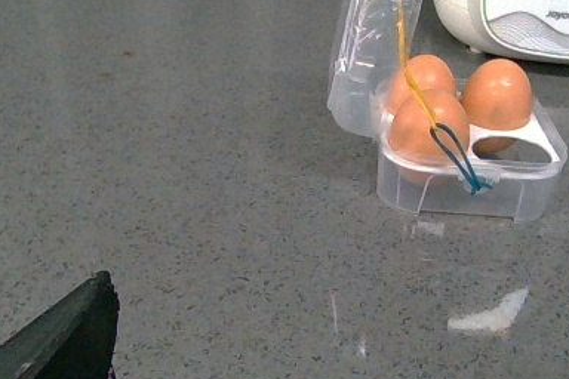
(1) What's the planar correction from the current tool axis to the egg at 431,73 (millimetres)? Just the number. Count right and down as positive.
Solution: 65, 52
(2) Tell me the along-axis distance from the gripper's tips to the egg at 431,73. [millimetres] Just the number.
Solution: 244
